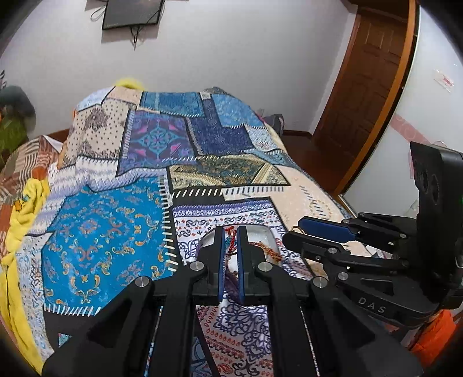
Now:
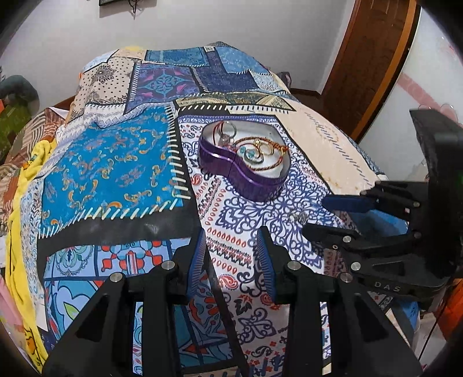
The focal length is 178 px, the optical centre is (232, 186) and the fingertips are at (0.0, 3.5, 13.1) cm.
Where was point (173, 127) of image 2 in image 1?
[168, 221]
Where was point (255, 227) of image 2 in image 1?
[247, 331]
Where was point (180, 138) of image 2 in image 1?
[176, 238]
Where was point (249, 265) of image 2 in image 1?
[242, 358]
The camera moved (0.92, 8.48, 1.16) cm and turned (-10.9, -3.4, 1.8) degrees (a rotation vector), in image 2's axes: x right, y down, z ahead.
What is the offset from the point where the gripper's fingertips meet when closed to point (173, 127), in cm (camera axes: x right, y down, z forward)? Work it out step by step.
Same point in image 1: (168, 221)
Lens distortion: too large to triangulate
Depth ≈ 22.2 cm
Right of the camera ≈ -7.9 cm
Down from the camera ≈ -8.0 cm
Offset = (right, down, depth) - fingertips = (-7.9, -8.0, 22.2) - (0.0, 3.5, 13.1) = (-7.9, -11.5, 9.1) cm
Would the fingertips close on that exact spot? no
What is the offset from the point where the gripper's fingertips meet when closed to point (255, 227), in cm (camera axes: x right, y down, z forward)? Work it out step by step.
Same point in image 1: (247, 331)
Lens distortion: too large to triangulate
Depth ≈ 15.4 cm
Right of the camera = (x - centre x) * depth / focal length = (255 - 232) * 15.4 / 178 = 2.0 cm
Down from the camera = (y - centre y) * depth / focal length = (227 - 186) * 15.4 / 178 = 3.5 cm
Offset = (right, down, depth) - fingertips = (2.0, 3.5, 15.4) - (0.0, 3.5, 13.1) = (2.0, 0.0, 2.3) cm
Would the fingertips close on that exact spot? no
